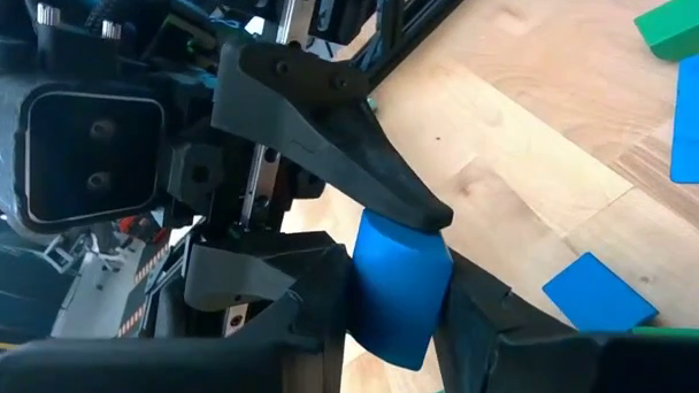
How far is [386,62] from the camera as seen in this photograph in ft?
1.439

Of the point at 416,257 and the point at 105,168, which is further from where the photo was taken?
the point at 105,168

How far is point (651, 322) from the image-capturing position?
16.7 cm

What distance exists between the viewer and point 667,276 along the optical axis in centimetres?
17.1

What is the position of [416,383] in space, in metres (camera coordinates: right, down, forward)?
(0.042, 0.117, 0.231)

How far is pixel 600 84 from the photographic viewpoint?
0.807ft

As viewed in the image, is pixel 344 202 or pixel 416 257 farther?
pixel 344 202

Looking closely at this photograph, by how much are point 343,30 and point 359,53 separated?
1.129ft

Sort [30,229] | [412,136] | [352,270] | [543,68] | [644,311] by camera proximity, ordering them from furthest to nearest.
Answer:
[412,136] > [543,68] > [644,311] > [30,229] > [352,270]

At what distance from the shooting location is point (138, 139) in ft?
0.432

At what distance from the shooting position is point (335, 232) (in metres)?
0.369

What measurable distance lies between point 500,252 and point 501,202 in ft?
0.121

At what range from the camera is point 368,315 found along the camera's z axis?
87 mm

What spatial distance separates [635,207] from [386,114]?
261mm

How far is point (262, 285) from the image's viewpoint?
128mm

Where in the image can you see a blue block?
[398, 280]

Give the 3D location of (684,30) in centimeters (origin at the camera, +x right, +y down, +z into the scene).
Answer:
(18.4, -9.1, 20.2)

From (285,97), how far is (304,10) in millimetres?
44
